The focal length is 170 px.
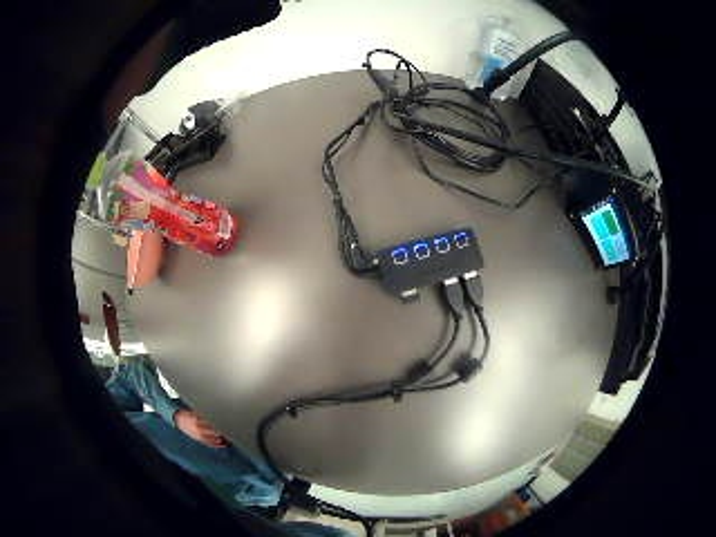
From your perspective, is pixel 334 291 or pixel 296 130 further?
pixel 296 130

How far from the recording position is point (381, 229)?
6.10 inches

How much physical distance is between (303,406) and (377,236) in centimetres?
16.6

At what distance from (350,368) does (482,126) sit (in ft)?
1.177

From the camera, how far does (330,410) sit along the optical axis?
11.5 cm

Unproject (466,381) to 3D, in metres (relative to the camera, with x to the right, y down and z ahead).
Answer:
(0.083, 0.099, 0.102)

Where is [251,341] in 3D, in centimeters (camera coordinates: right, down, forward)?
(-11.2, 8.3, 13.8)

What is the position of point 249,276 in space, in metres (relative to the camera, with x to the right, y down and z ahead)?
(-0.121, 0.019, 0.158)

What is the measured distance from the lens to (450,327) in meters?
0.124

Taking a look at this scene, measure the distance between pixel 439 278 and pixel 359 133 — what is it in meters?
0.208

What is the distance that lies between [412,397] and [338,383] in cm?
6.4

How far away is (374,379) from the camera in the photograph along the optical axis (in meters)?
0.121

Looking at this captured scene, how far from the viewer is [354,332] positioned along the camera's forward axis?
0.436 ft

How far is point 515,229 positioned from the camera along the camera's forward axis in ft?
0.449

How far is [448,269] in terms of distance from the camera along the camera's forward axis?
0.383 ft

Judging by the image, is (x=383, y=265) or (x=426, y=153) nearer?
(x=383, y=265)

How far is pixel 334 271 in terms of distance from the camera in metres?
0.148

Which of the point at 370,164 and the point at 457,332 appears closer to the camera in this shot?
the point at 457,332

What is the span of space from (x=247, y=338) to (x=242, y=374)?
43 millimetres

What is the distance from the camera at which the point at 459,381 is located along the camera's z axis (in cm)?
10.3

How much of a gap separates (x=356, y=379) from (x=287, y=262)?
12.4cm
